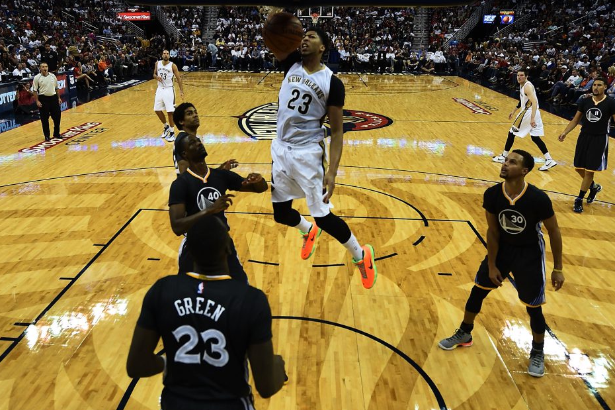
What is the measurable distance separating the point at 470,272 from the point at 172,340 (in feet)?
12.7

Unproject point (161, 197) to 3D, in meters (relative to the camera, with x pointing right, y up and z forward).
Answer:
(-2.04, 0.11, 7.33)

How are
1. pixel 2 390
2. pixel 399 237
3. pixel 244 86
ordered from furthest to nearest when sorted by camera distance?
pixel 244 86
pixel 399 237
pixel 2 390

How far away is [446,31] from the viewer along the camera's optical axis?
29659mm

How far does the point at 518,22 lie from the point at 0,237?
29857 millimetres

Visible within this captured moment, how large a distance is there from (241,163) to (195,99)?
24.9 feet

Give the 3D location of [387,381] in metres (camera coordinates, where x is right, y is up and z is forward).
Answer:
(0.55, -1.22, 3.63)

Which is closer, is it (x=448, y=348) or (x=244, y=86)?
(x=448, y=348)

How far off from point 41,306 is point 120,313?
0.71 meters

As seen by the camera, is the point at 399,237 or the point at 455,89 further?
the point at 455,89

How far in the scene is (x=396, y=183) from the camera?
26.4 ft

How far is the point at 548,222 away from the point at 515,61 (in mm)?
20066

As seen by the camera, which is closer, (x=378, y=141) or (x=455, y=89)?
(x=378, y=141)

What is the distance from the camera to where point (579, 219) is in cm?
673

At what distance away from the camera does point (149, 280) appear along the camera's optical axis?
4981 millimetres

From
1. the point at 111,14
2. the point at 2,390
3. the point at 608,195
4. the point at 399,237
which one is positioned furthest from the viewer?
the point at 111,14

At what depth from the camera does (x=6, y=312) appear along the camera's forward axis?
442 cm

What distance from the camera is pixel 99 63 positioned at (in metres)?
19.1

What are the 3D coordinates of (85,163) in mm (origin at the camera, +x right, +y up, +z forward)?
(-3730, 690, 8867)

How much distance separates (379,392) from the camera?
3529 mm

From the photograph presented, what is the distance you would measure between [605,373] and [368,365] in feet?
5.59

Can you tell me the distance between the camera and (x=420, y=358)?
3.92 m

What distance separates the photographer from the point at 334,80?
12.0 feet
